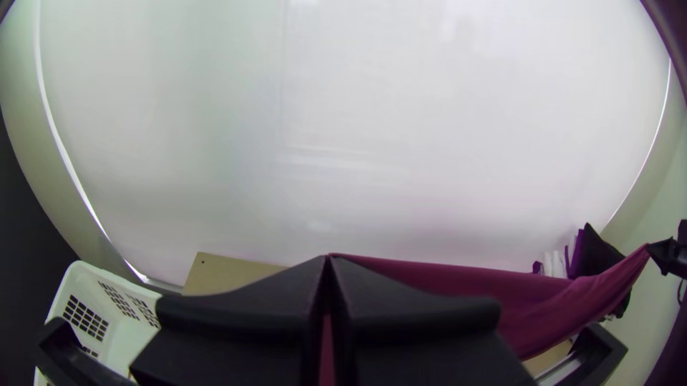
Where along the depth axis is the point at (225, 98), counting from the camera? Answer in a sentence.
The camera is separated from the point at (225, 98) by 33.1 centimetres.

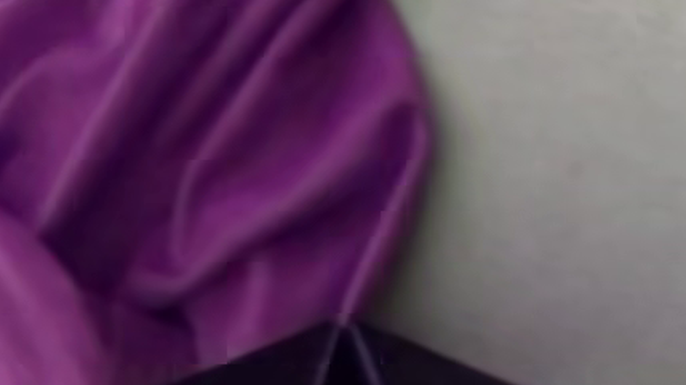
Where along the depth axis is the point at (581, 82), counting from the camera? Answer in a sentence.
The camera is separated from the point at (581, 82) by 12.0 centimetres.

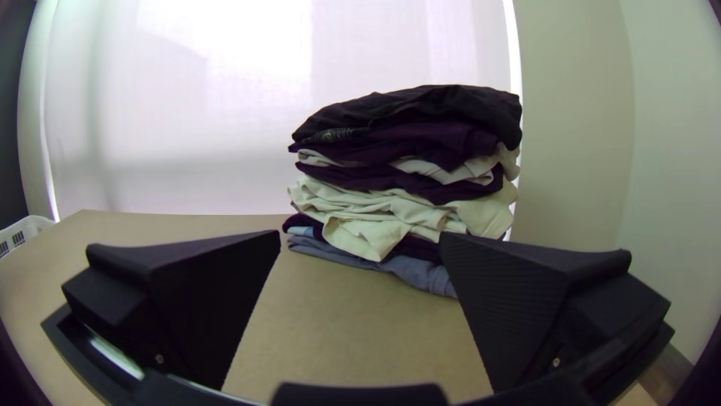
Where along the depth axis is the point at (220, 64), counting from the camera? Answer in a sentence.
The camera is separated from the point at (220, 64) by 53.3 centimetres.

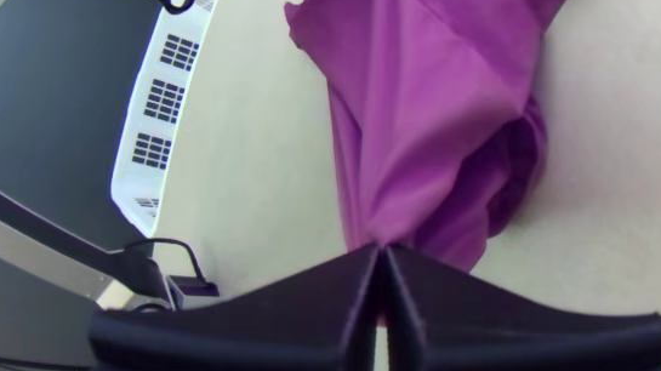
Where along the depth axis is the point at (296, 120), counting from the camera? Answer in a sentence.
The camera is separated from the point at (296, 120) by 42.5 centimetres.

